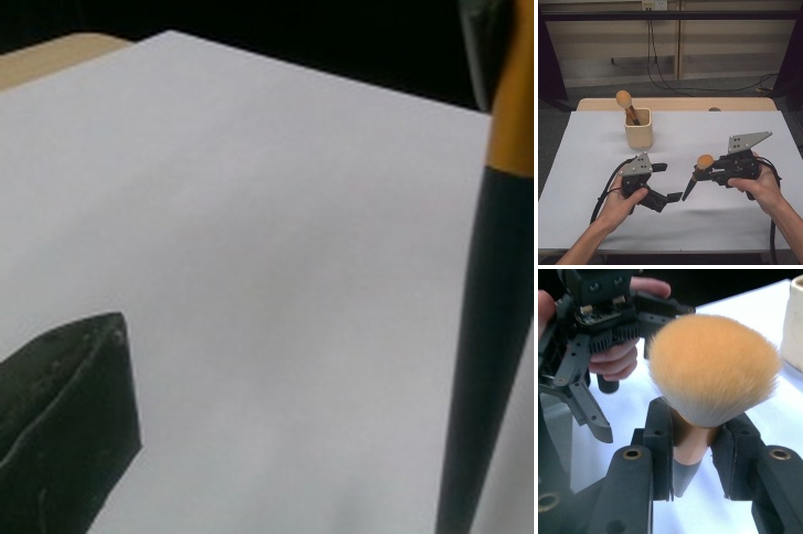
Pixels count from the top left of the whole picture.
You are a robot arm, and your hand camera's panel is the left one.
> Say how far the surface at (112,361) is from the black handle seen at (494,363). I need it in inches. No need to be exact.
3 in
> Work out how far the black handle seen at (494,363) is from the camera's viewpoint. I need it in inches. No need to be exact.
5 in
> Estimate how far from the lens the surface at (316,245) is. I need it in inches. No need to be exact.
13 in
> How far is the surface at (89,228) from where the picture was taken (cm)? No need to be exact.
33 cm
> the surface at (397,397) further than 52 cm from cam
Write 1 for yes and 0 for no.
0
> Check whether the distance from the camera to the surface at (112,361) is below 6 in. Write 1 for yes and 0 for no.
1
